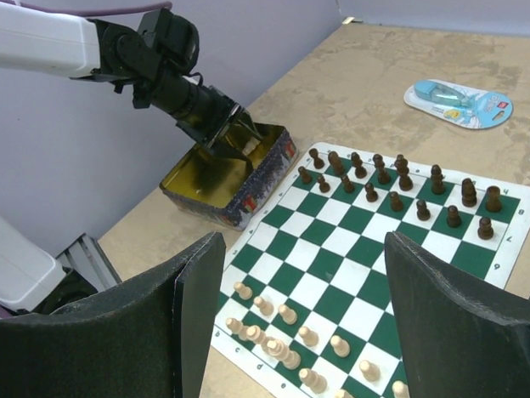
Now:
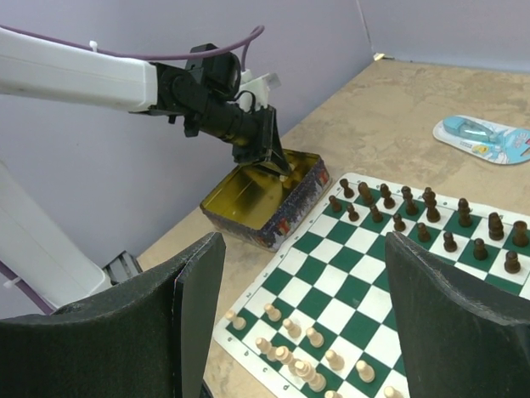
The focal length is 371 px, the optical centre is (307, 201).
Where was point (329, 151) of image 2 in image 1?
[298, 121]
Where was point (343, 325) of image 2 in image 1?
[316, 300]
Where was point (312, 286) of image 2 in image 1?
[283, 261]
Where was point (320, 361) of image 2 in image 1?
[294, 338]
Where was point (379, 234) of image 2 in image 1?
[351, 205]
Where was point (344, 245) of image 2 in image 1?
[315, 217]
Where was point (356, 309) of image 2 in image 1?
[329, 283]
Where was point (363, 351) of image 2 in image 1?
[337, 326]
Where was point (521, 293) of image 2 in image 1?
[495, 259]
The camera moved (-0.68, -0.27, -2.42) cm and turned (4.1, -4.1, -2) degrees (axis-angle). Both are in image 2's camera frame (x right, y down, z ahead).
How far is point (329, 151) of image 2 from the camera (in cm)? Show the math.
In image 1: (298, 121)
Lens distortion: small
Without the rotation = (298, 121) rotated by (-4.1, 4.1, 2) degrees = (327, 149)
Shift in x = 327 - 329 = -2 px, too small to triangulate
Depth ≈ 70.1 cm
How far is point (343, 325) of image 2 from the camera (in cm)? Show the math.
In image 1: (316, 300)
Lens distortion: small
Without the rotation = (316, 300) rotated by (-4.1, 4.1, 2) degrees = (339, 330)
Shift in y = 330 - 325 = 5 px, too small to triangulate
Depth ≈ 43.9 cm
